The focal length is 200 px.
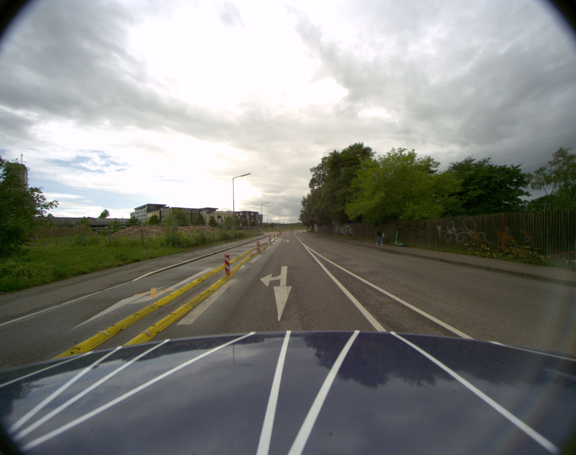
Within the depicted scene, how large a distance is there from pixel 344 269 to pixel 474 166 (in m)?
65.8

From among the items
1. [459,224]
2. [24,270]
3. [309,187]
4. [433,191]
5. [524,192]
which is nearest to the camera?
[24,270]

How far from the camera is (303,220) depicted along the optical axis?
70.6 m

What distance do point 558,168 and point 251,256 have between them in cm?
7616

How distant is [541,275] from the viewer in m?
6.65

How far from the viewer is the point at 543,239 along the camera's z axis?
7808mm

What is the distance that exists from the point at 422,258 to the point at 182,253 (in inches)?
578

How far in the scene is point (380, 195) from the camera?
1452 cm

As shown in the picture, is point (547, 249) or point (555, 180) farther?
point (555, 180)

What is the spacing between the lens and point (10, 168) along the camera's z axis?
1045 centimetres

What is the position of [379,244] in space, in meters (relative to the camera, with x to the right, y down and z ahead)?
(7.59, 1.19, 16.91)

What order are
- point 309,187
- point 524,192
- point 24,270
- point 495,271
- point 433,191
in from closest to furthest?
point 24,270 < point 495,271 < point 433,191 < point 309,187 < point 524,192

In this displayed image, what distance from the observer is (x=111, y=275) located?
299 inches

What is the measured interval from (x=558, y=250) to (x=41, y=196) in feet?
78.9

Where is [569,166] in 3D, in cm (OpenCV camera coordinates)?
(6357, -1442, 4592)

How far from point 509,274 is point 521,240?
9.65 feet

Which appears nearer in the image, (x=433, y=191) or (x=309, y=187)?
(x=433, y=191)

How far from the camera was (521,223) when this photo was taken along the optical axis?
8.43 metres

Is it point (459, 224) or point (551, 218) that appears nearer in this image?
point (551, 218)

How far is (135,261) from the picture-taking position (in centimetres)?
971

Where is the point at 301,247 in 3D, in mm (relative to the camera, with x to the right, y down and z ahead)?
(1042, 1530, 17267)

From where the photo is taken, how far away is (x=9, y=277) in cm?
595

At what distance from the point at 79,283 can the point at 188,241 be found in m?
9.28
